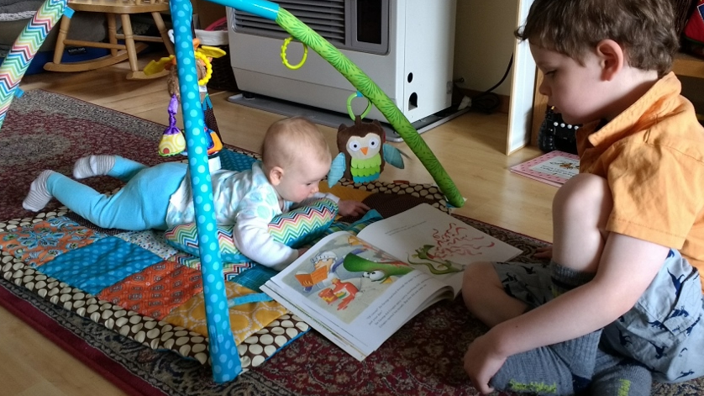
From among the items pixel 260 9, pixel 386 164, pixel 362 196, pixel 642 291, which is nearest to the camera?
pixel 642 291

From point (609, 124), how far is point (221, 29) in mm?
2119

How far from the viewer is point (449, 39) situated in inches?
84.0

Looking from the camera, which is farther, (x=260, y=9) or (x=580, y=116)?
(x=260, y=9)

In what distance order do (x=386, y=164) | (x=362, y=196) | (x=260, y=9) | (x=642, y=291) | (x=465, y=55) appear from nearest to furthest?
(x=642, y=291) < (x=260, y=9) < (x=362, y=196) < (x=386, y=164) < (x=465, y=55)

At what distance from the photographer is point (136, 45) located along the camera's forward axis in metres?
3.16

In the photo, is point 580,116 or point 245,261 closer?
point 580,116

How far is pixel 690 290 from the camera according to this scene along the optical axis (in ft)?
2.68

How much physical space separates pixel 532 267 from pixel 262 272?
0.50 metres

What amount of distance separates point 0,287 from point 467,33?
1717 millimetres

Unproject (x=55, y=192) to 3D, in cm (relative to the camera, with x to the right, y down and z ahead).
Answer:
(-65, -1, 139)

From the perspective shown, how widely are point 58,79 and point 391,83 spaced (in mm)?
1701

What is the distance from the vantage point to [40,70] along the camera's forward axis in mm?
2932

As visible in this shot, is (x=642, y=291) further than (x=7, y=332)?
No

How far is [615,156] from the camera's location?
0.80 metres

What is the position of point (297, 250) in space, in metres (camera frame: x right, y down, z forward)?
(-0.11, 0.10, 1.22)

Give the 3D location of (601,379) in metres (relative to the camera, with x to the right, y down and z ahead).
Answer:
(0.35, 0.26, 0.88)

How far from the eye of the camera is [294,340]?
3.40 feet

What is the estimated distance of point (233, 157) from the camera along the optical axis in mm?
1796

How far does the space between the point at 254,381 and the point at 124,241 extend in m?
0.53

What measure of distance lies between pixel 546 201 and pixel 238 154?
871 mm

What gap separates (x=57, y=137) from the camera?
6.68 feet

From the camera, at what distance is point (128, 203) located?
1.32m
